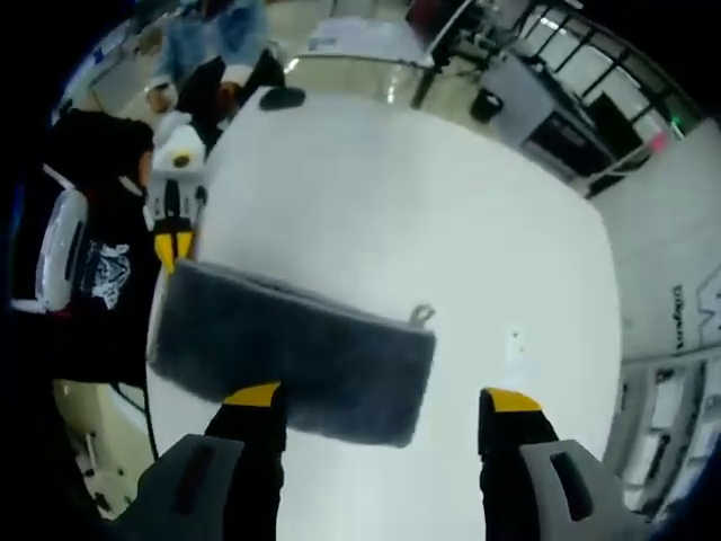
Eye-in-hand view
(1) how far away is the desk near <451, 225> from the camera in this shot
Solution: around 37 cm
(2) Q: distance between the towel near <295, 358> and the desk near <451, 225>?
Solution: around 30 cm
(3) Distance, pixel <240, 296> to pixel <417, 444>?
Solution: around 30 cm
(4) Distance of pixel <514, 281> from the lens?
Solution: around 38 cm
